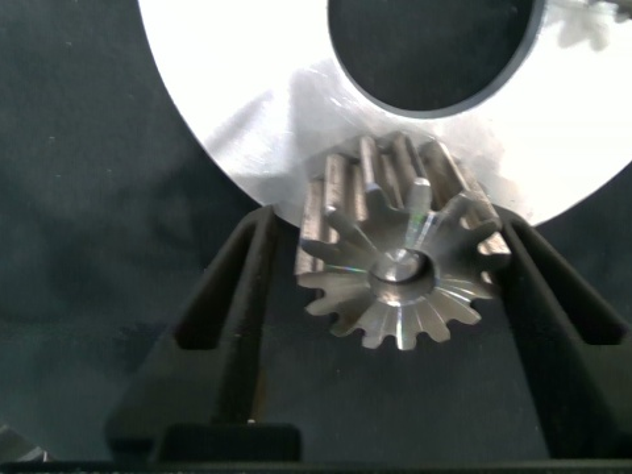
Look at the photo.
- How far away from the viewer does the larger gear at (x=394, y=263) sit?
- 107 millimeters
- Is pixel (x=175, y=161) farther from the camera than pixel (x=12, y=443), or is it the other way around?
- pixel (x=12, y=443)
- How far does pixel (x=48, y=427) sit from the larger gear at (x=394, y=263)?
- 198 millimeters
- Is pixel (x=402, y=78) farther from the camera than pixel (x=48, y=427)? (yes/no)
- no
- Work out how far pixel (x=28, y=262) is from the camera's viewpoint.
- 155 millimeters
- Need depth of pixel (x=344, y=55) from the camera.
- 107 millimeters
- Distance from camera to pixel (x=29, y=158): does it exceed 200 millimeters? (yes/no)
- no
